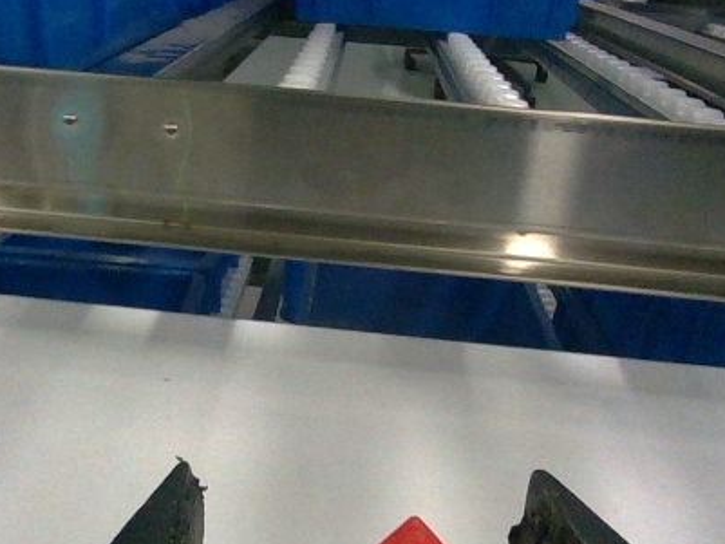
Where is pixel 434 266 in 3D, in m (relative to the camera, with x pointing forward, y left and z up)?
(0.434, -0.042, 0.002)

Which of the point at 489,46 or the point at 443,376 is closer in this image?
the point at 443,376

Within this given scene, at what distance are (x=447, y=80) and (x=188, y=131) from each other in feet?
1.206

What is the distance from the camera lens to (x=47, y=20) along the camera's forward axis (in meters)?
0.405

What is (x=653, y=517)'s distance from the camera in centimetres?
40.5

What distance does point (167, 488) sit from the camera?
0.086m

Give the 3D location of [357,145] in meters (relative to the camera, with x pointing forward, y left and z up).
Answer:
(0.399, 0.003, 0.067)

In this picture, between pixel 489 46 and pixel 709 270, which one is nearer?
pixel 709 270

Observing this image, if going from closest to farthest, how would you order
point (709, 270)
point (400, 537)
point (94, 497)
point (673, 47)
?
1. point (400, 537)
2. point (94, 497)
3. point (709, 270)
4. point (673, 47)

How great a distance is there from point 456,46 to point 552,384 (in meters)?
0.432

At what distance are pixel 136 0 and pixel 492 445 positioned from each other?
42.4cm

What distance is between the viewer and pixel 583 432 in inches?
17.85

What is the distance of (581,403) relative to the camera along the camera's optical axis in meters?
0.476

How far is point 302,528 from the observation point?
37.1 centimetres

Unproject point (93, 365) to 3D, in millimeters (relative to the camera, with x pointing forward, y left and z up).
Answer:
(454, 174, -61)

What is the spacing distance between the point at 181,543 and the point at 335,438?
1.168 ft

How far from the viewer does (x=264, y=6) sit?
796mm

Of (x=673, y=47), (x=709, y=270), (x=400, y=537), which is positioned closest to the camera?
(x=400, y=537)

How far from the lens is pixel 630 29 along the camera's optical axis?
935 mm

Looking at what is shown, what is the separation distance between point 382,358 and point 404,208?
0.392 feet

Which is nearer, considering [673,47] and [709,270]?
[709,270]

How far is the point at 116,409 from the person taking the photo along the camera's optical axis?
0.424 m

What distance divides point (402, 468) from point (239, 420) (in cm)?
10.1
